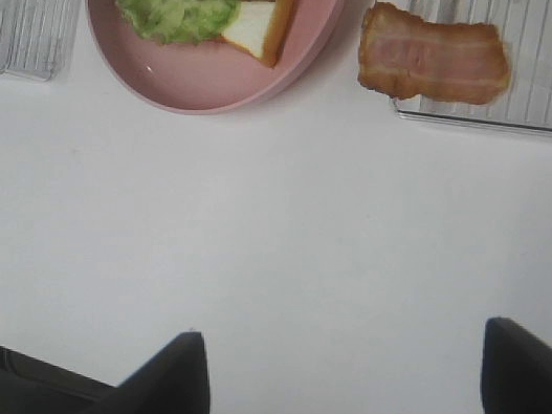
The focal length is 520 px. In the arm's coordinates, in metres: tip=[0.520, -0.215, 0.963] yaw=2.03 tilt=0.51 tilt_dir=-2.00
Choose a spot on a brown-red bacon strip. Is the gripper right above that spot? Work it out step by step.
Brown-red bacon strip: pixel (411, 57)
Going straight down, the gripper lands at: (443, 285)
Error right in the picture ≈ -0.011 m
Error up in the picture ≈ 0.124 m
Picture right, in the arm's axes = (cos(yaw), sin(yaw)) = (cos(2.03), sin(2.03)) = (-0.443, 0.896)
Picture up, in the arm's axes = (-sin(yaw), cos(yaw)) = (-0.896, -0.443)
Move = error right * picture right + error up * picture up = -0.011 * (-0.443, 0.896) + 0.124 * (-0.896, -0.443) = (-0.106, -0.065) m
Target = tip + move = (0.520, -0.215) + (-0.106, -0.065) = (0.414, -0.280) m
Distance to move = sqrt((-0.106)^2 + (-0.065)^2) = 0.124 m
Lined up (within 0.02 m)? 0.124 >= 0.02, so no
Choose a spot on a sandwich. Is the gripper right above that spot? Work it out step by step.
Sandwich: pixel (249, 22)
Going straight down, the gripper lands at: (443, 285)
Error right in the picture ≈ -0.122 m
Error up in the picture ≈ 0.169 m
Picture right, in the arm's axes = (cos(yaw), sin(yaw)) = (cos(2.03), sin(2.03)) = (-0.443, 0.896)
Picture up, in the arm's axes = (-sin(yaw), cos(yaw)) = (-0.896, -0.443)
Move = error right * picture right + error up * picture up = -0.122 * (-0.443, 0.896) + 0.169 * (-0.896, -0.443) = (-0.097, -0.184) m
Target = tip + move = (0.520, -0.215) + (-0.097, -0.184) = (0.423, -0.399) m
Distance to move = sqrt((-0.097)^2 + (-0.184)^2) = 0.208 m
Lined up (within 0.02 m)? 0.208 >= 0.02, so no
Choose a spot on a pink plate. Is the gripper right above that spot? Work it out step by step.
Pink plate: pixel (207, 78)
Going straight down, the gripper lands at: (443, 285)
Error right in the picture ≈ -0.163 m
Error up in the picture ≈ 0.141 m
Picture right, in the arm's axes = (cos(yaw), sin(yaw)) = (cos(2.03), sin(2.03)) = (-0.443, 0.896)
Picture up, in the arm's axes = (-sin(yaw), cos(yaw)) = (-0.896, -0.443)
Move = error right * picture right + error up * picture up = -0.163 * (-0.443, 0.896) + 0.141 * (-0.896, -0.443) = (-0.054, -0.209) m
Target = tip + move = (0.520, -0.215) + (-0.054, -0.209) = (0.466, -0.424) m
Distance to move = sqrt((-0.054)^2 + (-0.209)^2) = 0.216 m
Lined up (within 0.02 m)? 0.216 >= 0.02, so no
